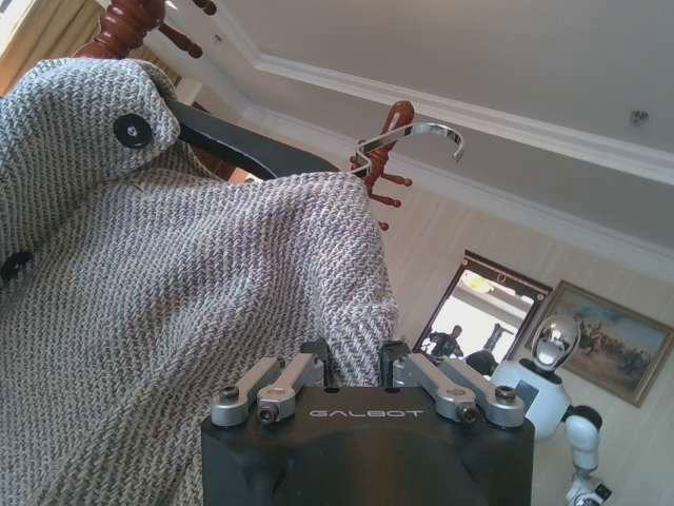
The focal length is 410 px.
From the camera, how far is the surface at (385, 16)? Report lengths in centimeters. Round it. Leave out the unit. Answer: 249
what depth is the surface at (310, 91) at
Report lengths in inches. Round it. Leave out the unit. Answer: 153
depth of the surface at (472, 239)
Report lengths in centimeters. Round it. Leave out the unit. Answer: 369
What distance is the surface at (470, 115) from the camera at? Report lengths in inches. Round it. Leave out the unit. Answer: 114
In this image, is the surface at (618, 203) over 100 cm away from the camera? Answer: yes
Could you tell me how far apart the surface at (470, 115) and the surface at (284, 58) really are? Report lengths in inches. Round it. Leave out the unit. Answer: 74
